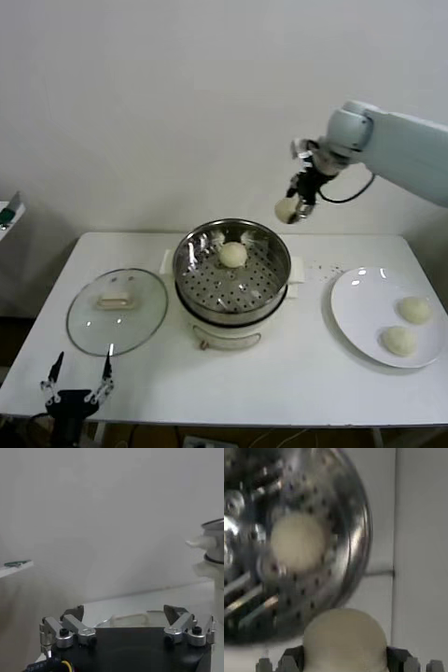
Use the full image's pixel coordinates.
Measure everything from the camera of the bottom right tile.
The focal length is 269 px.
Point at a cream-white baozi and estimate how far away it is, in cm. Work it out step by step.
Location: (343, 642)
Edges: (303, 642), (386, 642)
Size in the image = 386 - 303 = 83 px
True size ≈ 7.1 cm
Depth = focal length × true size / size in the image = 269 × 7.1 / 83 = 23.0 cm
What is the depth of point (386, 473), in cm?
63.2
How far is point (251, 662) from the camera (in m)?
0.483
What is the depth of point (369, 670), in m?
0.220
